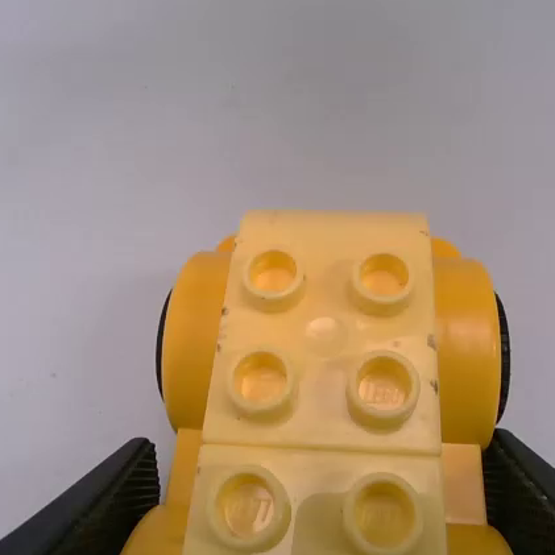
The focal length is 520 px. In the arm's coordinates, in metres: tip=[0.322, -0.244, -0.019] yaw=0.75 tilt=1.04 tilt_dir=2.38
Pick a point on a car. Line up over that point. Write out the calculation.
Car: pixel (323, 392)
Going straight down, the gripper lands at: (317, 464)
Error right in the picture ≈ 0.003 m
Error up in the picture ≈ 0.002 m
Picture right, in the arm's axes = (cos(yaw), sin(yaw)) = (cos(0.75), sin(0.75)) = (0.732, 0.682)
Picture up, in the arm's axes = (-sin(yaw), cos(yaw)) = (-0.682, 0.732)
Move = error right × picture right + error up × picture up = 0.003 × (0.732, 0.682) + 0.002 × (-0.682, 0.732) = (0.001, 0.004) m
Target = tip + move = (0.322, -0.244) + (0.001, 0.004) = (0.323, -0.240) m
Distance to move = √(0.001² + 0.004²) = 0.004 m
Already lined up (within 0.02 m)? 0.004 < 0.02, so yes
